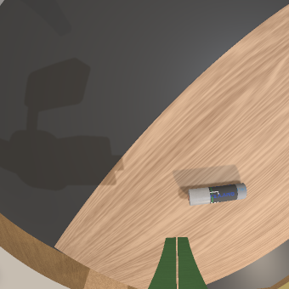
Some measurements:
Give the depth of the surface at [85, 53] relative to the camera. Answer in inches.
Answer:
The camera is 5.4 in from the surface at [85, 53].
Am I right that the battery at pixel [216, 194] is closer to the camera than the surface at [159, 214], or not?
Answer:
yep
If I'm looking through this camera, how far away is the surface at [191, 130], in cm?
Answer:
I'd estimate 14.9 cm.
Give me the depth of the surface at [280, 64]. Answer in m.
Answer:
The camera is 0.109 m from the surface at [280, 64].
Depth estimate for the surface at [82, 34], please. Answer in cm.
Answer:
Roughly 13.1 cm from the viewpoint.
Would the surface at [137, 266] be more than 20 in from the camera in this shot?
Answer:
nope
